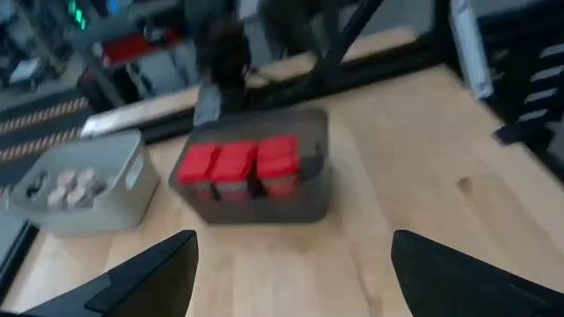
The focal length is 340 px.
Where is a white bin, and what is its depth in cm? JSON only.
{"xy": [112, 152], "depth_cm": 55.4}
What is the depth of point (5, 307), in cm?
46.9
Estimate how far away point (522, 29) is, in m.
0.533
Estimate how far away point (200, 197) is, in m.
0.422
